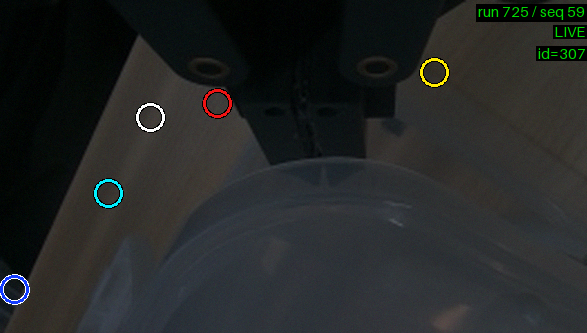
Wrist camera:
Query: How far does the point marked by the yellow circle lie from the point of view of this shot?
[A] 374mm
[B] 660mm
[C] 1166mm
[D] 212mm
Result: D
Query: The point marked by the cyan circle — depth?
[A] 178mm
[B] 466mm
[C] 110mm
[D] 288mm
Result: D
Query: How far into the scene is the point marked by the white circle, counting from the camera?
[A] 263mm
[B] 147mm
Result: A
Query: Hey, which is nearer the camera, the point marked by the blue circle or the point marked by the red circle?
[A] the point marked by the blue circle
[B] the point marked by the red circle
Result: B
